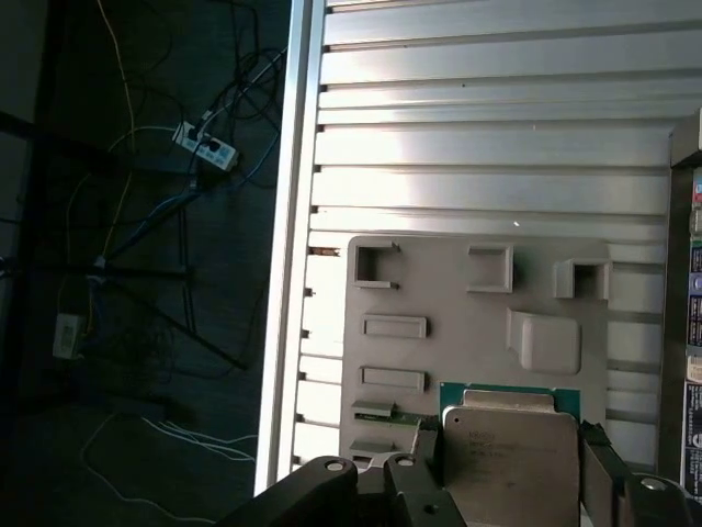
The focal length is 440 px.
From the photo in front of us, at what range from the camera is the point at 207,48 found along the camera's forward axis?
131.0 cm

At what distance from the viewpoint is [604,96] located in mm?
338

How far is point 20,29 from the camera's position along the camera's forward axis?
1306 mm

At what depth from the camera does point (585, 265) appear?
0.311 meters

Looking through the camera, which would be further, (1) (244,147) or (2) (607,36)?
(1) (244,147)

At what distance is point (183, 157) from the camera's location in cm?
130.9

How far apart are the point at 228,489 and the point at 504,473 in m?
1.286

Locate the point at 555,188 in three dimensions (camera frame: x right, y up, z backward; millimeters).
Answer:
(163, 66, -342)

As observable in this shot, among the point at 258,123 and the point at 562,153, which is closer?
the point at 562,153

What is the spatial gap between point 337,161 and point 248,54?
1.105 meters

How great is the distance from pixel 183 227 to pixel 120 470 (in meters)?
0.767

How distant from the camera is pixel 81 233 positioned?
137.6 centimetres

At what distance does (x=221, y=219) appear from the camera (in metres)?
1.278

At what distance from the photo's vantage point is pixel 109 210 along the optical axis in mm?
1358

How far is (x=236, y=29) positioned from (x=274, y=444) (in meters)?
1.305

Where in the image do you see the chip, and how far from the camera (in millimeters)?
[509,461], 140 millimeters

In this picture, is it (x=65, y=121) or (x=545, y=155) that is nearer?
(x=545, y=155)

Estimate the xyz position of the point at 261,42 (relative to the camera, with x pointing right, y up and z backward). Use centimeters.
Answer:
(-25.9, 67.8, -127.6)
